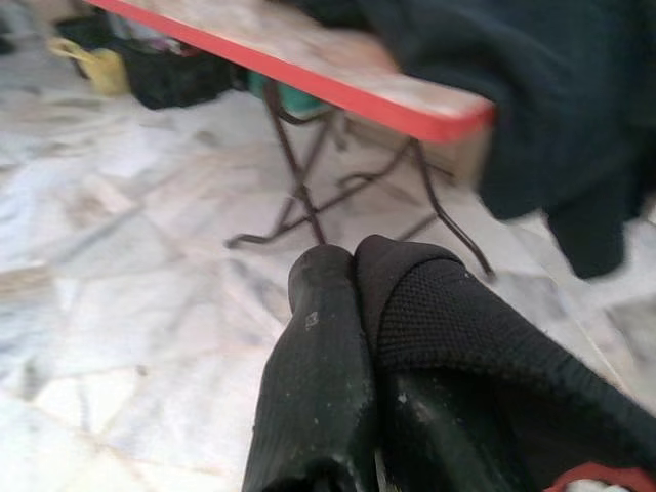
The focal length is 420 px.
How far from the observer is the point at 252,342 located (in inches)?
39.40

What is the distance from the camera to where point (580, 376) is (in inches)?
2.59

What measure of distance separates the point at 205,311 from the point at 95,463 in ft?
1.273

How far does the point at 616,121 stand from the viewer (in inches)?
11.92

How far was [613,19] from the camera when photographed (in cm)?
29.0

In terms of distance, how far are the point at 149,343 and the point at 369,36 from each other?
0.888m

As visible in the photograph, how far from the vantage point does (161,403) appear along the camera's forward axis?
887 mm

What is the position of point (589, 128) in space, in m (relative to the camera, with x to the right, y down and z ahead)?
(0.187, -0.085, 0.305)

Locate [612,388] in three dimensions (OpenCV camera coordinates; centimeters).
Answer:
(4.4, 2.2, 6.6)

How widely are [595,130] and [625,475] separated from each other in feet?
1.018

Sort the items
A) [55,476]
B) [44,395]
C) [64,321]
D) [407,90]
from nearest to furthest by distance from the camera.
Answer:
[407,90], [55,476], [44,395], [64,321]

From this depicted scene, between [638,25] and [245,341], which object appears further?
[245,341]

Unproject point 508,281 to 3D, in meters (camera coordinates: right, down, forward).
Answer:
(0.487, 0.099, 1.158)

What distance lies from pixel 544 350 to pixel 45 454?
1.028 meters

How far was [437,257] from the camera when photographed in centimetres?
7.4

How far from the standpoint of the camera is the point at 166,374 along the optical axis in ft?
3.068

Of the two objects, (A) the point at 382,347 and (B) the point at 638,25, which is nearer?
(A) the point at 382,347

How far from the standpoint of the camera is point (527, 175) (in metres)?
0.310

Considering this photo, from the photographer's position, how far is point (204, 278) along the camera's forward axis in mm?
1153

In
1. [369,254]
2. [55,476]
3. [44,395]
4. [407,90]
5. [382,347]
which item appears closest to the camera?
[382,347]

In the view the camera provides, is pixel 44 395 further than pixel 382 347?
Yes

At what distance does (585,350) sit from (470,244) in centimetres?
36.3
